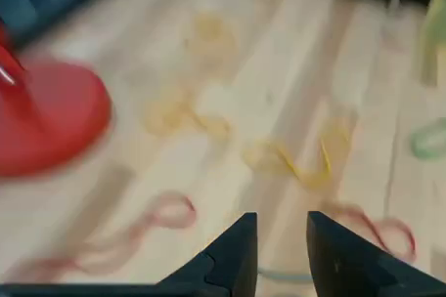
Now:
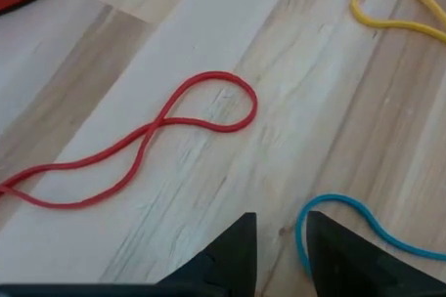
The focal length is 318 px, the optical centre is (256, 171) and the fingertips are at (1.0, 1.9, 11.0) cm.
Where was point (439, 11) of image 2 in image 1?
[286, 153]
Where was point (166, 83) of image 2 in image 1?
[145, 203]
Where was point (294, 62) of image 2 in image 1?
[215, 188]
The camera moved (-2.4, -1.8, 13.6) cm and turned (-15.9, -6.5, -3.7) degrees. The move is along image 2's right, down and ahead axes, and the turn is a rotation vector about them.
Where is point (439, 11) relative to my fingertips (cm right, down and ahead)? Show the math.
Match in image 1: (286, 153)
Lens distortion: small
Corrected for the turn = (286, 153) rotated by (15.9, 6.5, 3.7) degrees = (330, 63)
Parallax in x = 330 - 439 = -109 px
Pixels from centre = 330 - 256 = 74 px
Depth = (focal length · move right - pixels from centre · move ahead) / parallax = (318 · (-2.4) - 74 · 13.6) / (-109) = (-763.2 - 1006.4) / (-109) = -1769.6 / (-109) = 16.2 cm
Right of the camera ≈ 9.5 cm
Down from the camera ≈ -8.3 cm
Offset = (right, down, depth) - fingertips = (9.5, -8.3, 16.2) - (1.0, 1.9, 11.0) = (8.5, -10.2, 5.2) cm
If I closed now, would that point be between the fingertips? no
